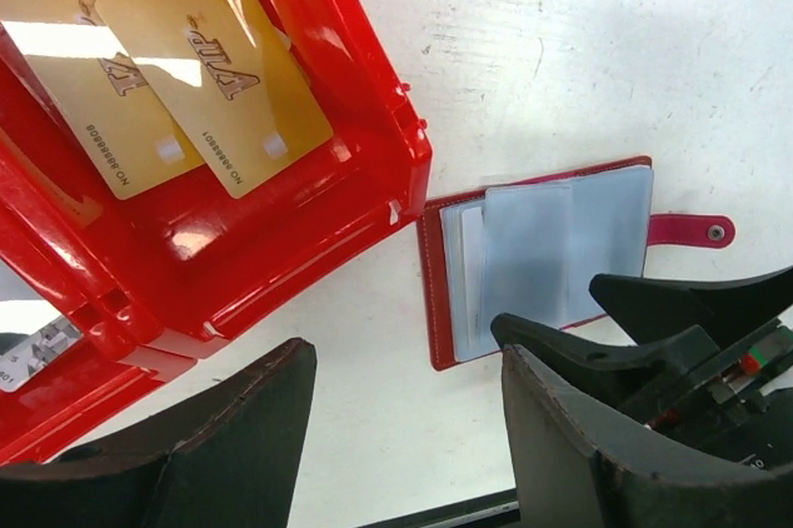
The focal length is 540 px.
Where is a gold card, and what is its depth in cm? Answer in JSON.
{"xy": [195, 31], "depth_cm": 20.8}
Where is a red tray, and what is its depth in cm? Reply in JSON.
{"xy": [166, 267], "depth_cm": 23.5}
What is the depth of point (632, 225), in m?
0.34
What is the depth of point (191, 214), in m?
0.24
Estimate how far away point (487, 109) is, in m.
0.28
